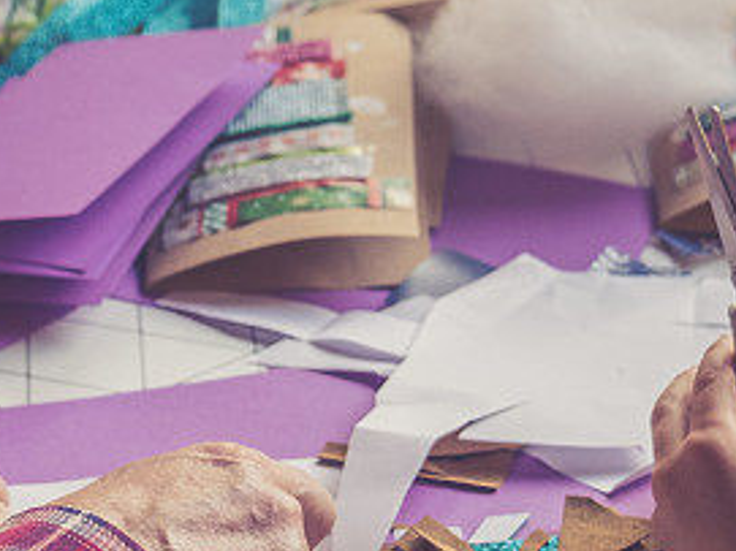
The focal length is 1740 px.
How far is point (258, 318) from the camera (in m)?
0.853
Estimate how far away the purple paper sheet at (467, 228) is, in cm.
93.4
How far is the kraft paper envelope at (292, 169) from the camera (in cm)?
87.8
